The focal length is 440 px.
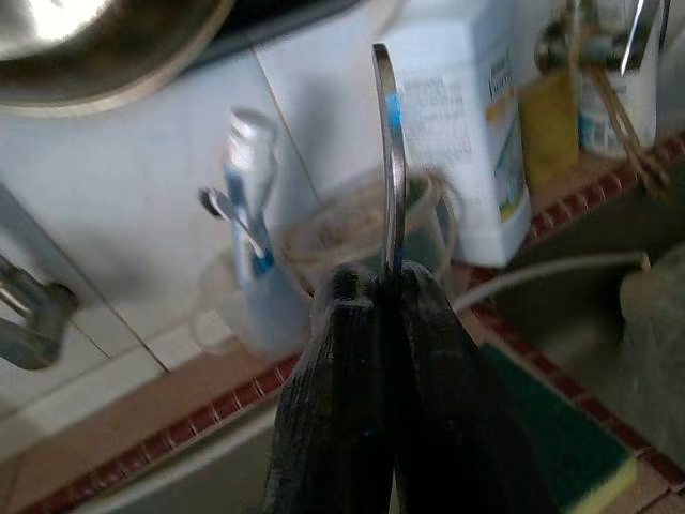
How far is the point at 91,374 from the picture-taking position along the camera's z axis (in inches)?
13.96

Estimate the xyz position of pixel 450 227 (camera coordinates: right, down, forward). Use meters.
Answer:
(0.081, -0.020, 0.331)

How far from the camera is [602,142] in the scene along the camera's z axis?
40.6cm

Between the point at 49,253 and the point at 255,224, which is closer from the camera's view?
the point at 255,224

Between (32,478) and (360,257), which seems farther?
(32,478)

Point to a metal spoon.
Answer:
(391, 161)

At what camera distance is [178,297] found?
1.165ft

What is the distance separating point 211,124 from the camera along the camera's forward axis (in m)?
0.310

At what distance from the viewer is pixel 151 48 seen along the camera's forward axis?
9.36 inches

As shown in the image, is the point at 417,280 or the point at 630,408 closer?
the point at 417,280

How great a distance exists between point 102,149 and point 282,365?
20.1 centimetres

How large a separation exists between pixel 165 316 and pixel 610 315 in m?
0.392

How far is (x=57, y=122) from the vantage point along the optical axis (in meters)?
0.275

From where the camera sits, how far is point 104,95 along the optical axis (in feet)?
0.817

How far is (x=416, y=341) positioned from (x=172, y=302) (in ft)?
1.069

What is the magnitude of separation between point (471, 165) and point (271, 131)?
0.455 ft

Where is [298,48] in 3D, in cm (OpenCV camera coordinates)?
(-3.4, -14.9, 31.1)

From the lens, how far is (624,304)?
35.5cm
